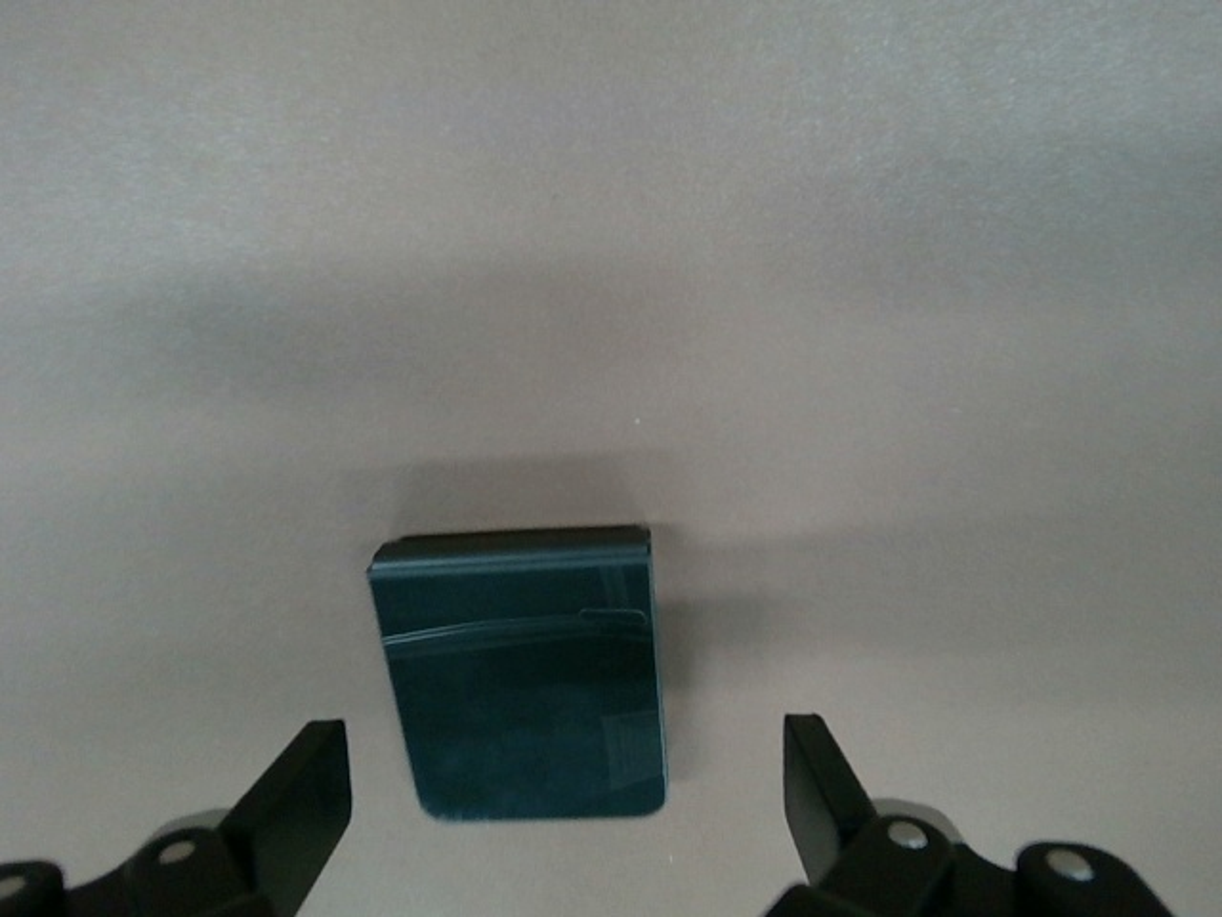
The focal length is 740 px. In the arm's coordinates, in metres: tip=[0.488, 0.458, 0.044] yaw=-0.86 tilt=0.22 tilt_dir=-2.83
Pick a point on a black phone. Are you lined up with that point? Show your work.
Black phone: pixel (522, 660)
Going straight down, the gripper lands at: (579, 671)
Error right in the picture ≈ -0.014 m
Error up in the picture ≈ 0.003 m
Picture right, in the arm's axes = (cos(yaw), sin(yaw)) = (cos(-0.86), sin(-0.86)) = (0.652, -0.758)
Picture up, in the arm's axes = (-sin(yaw), cos(yaw)) = (0.758, 0.652)
Move = error right * picture right + error up * picture up = -0.014 * (0.652, -0.758) + 0.003 * (0.758, 0.652) = (-0.007, 0.013) m
New position = tip + move = (0.488, 0.458) + (-0.007, 0.013) = (0.481, 0.471) m
Length of the move = sqrt((-0.007)^2 + 0.013^2) = 0.015 m
Lined up (within 0.02 m)? 0.015 < 0.02, so yes
